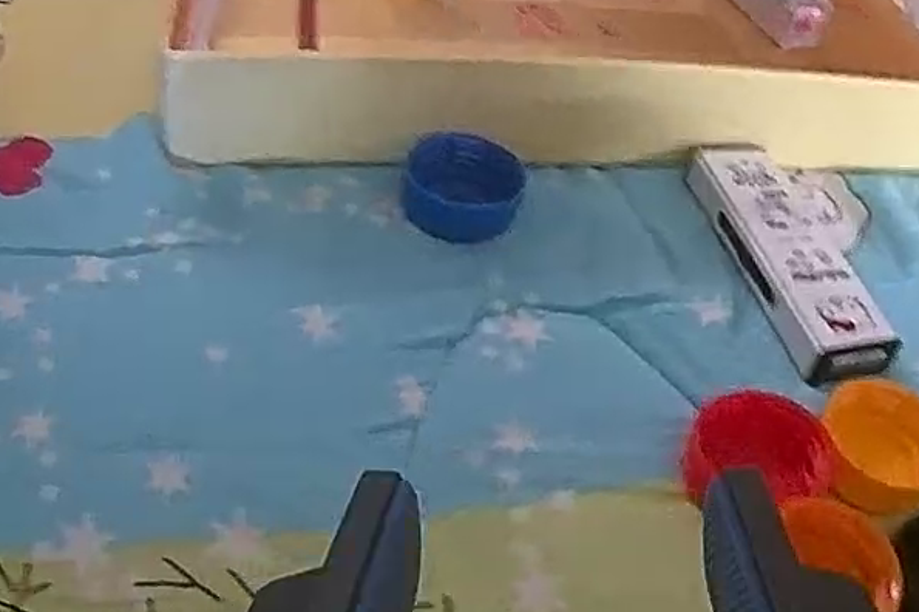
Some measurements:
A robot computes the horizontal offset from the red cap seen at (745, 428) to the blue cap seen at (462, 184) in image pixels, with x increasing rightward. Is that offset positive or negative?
Negative.
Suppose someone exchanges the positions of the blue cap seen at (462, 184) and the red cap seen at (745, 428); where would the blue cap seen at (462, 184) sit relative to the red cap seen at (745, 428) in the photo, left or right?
Right.
